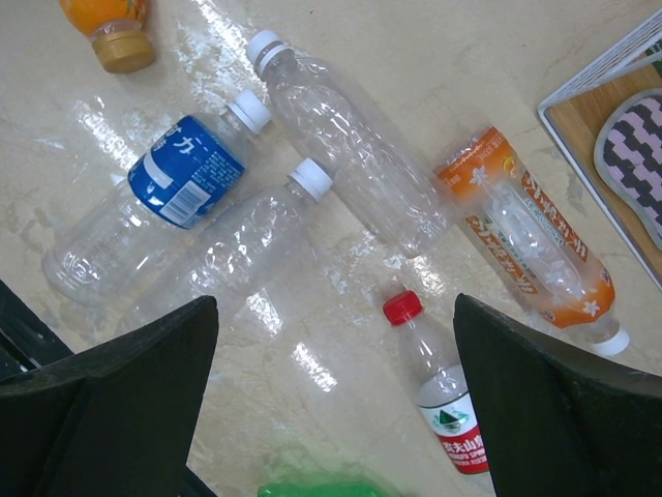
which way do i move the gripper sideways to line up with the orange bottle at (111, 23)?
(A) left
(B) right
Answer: (A)
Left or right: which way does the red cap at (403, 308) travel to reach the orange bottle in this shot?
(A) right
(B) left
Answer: (B)
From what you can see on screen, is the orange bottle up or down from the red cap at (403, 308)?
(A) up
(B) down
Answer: (A)
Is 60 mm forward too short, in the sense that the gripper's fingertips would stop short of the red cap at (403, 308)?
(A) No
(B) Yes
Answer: (B)
